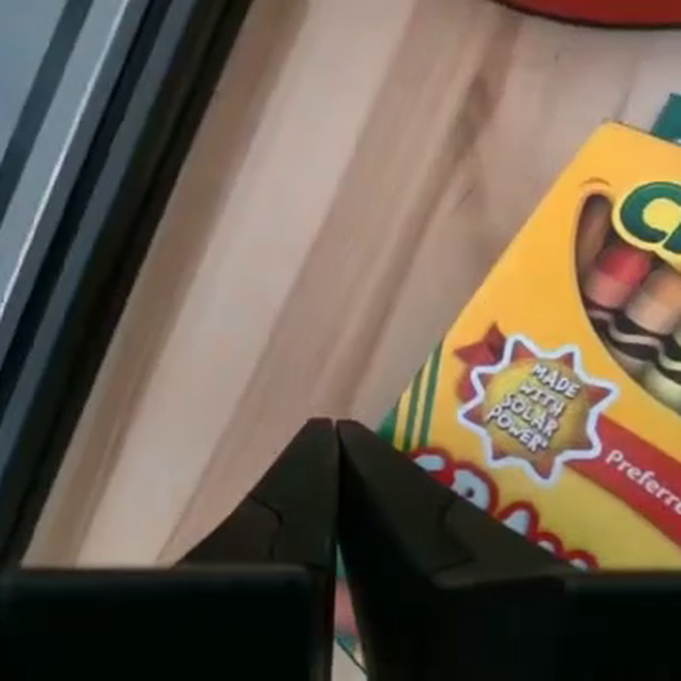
**Question:** The green-and-yellow crayon box at column 640, row 403 — how much sideways and how much up or down to line up?
**Answer:** right by 1.7 inches, up by 0.7 inches

